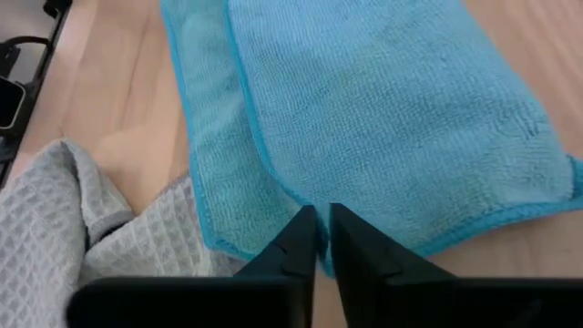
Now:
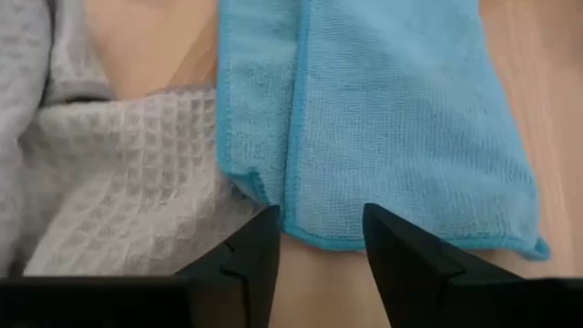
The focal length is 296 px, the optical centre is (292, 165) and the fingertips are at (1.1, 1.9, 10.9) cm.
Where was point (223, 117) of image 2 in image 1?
[199, 198]
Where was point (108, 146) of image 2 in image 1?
[136, 258]
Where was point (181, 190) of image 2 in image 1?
[198, 269]
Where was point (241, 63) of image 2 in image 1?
[204, 138]
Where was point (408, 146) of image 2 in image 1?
[376, 137]
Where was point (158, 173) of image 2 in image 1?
[175, 265]
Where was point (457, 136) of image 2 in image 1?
[420, 103]
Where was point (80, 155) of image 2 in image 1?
[123, 271]
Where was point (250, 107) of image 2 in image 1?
[221, 173]
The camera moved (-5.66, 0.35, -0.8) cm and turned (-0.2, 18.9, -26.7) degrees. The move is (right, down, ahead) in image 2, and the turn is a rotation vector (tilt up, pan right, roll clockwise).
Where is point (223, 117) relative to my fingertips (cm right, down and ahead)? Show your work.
Match in image 1: (199, 198)
Lens distortion: small
Without the rotation = (199, 198) rotated by (0.2, -18.9, 26.7) degrees = (72, 124)
Disparity in x = 72 − 223 = -151 px
Pixels from centre = 72 − 292 = -220 px
Depth = (focal length × move right − pixels from centre × move ahead) / disparity = (296 × (-5.66) − (-220) × (-0.8)) / (-151) = (-1675.36 − 176) / (-151) = -1851.36 / (-151) = 12.3 cm
Right of the camera = (x − centre x) × depth / focal length = (223 − 292) × 12.3 / 296 = -2.9 cm
Down from the camera = (y − centre y) × depth / focal length = (117 − 165) × 12.3 / 296 = -2.0 cm
From the fingertips = (right, down, depth) − fingertips = (-2.9, -2.0, 12.3) − (1.1, 1.9, 10.9) = (-4.0, -3.9, 1.4) cm
If I closed now, would that point be between the fingertips? no
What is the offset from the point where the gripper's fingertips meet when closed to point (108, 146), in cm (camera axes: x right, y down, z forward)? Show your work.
Match in image 1: (136, 258)
Lens distortion: small
Without the rotation = (136, 258) rotated by (0.2, -18.9, 26.7) degrees = (-56, 154)
Disparity in x = -56 − 108 = -164 px
Pixels from centre = -56 − 292 = -348 px
Depth = (focal length × move right − pixels from centre × move ahead) / disparity = (296 × (-5.66) − (-348) × (-0.8)) / (-164) = (-1675.36 − 278.4) / (-164) = -1953.76 / (-164) = 11.9 cm
Right of the camera = (x − centre x) × depth / focal length = (108 − 292) × 11.9 / 296 = -7.4 cm
Down from the camera = (y − centre y) × depth / focal length = (146 − 165) × 11.9 / 296 = -0.8 cm
From the fingertips = (right, down, depth) − fingertips = (-7.4, -0.8, 11.9) − (1.1, 1.9, 10.9) = (-8.5, -2.7, 1.0) cm
If I closed now, would that point be between the fingertips? no
